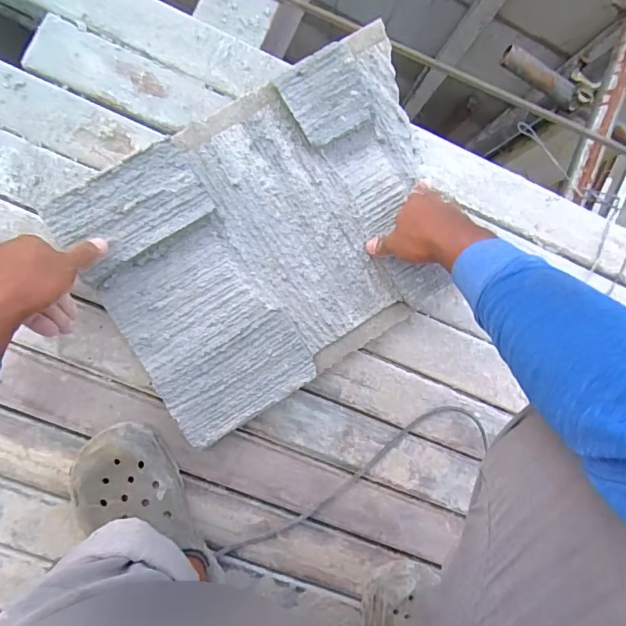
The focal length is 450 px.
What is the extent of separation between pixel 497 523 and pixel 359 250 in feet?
1.156

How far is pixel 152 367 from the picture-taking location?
1.851ft

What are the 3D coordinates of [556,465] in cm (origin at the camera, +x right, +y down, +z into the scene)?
(18.6, 11.7, 34.6)

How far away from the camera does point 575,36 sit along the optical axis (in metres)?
1.582

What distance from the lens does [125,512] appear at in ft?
1.742

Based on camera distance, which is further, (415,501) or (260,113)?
(415,501)

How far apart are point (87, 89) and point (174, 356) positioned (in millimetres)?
361

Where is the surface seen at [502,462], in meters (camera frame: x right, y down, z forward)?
(0.159, 0.125, 0.378)

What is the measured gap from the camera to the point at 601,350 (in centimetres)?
28.5

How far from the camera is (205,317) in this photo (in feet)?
1.872

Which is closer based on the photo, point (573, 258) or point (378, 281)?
point (378, 281)

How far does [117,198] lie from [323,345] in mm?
306

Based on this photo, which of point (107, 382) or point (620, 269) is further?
point (620, 269)

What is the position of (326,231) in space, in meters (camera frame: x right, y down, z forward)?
(0.018, -0.106, 0.587)

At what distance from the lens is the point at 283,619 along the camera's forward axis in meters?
0.609

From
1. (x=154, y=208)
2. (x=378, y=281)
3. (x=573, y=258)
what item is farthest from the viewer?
(x=573, y=258)

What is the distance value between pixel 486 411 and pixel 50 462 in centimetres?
59.2

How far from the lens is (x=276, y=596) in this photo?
2.010 ft

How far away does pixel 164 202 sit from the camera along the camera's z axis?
1.769 feet

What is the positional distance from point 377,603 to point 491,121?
2353 mm

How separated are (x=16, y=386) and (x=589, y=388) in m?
0.626

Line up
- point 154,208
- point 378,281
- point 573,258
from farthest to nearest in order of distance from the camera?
point 573,258 > point 378,281 > point 154,208

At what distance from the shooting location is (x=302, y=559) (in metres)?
0.623
